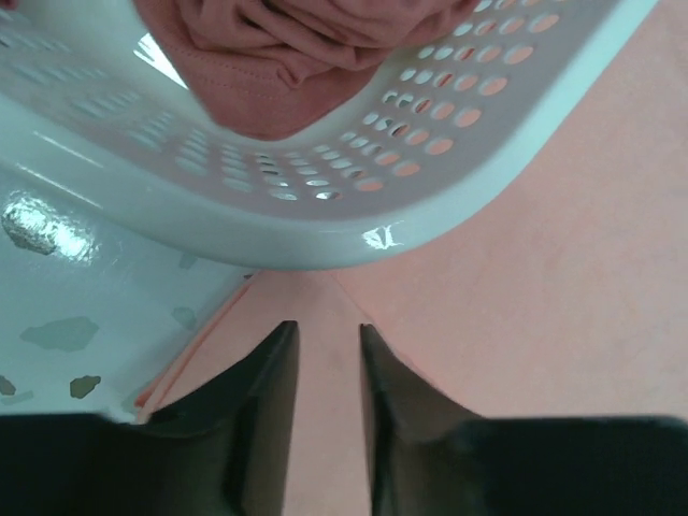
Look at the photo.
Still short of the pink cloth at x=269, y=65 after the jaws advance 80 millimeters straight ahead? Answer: nope
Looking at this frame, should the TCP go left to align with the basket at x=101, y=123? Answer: yep
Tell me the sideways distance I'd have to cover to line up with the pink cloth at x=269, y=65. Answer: 18 millimeters left
